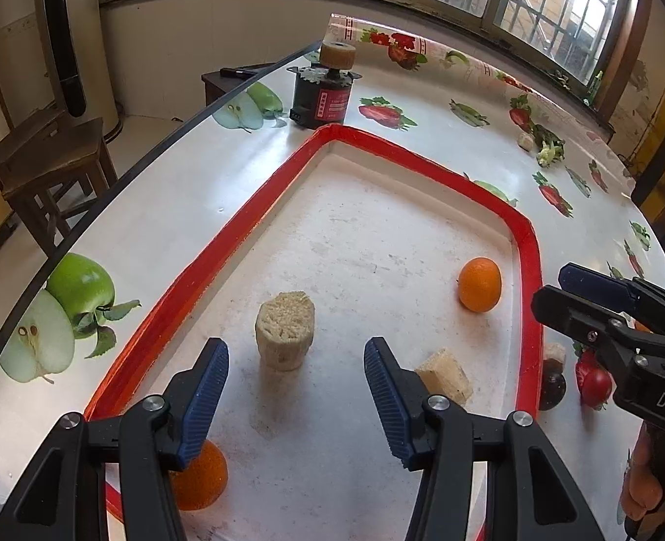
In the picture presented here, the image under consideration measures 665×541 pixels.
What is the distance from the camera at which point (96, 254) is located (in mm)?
142

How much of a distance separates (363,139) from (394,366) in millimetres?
204

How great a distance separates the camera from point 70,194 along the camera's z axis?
1.008m

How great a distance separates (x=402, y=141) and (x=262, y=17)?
48.58 inches

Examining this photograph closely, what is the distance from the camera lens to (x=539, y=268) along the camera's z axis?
0.197 m

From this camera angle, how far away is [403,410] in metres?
0.078

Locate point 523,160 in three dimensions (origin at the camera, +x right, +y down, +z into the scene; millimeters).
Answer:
(299, -164, 375)

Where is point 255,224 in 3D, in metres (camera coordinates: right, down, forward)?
(-0.047, -0.028, 0.180)

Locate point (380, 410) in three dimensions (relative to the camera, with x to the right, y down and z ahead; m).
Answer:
(0.018, 0.048, 0.097)

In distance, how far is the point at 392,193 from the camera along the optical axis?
0.245 meters

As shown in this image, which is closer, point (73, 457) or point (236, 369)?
point (73, 457)

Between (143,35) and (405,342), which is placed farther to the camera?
(143,35)

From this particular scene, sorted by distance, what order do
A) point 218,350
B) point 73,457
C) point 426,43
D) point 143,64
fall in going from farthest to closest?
1. point 143,64
2. point 426,43
3. point 218,350
4. point 73,457

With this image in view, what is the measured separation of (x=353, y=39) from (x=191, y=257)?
43.4 cm

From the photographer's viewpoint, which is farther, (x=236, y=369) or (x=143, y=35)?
(x=143, y=35)

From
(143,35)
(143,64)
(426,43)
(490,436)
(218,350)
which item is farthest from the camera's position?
(143,64)

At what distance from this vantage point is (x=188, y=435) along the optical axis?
0.216 feet

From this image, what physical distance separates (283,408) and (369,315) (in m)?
0.073

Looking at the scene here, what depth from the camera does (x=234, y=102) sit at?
0.251m

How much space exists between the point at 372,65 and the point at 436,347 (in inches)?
19.49

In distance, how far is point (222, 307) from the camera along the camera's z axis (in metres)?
0.160

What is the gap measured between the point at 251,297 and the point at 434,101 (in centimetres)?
43.7

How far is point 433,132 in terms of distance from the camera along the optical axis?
341 mm
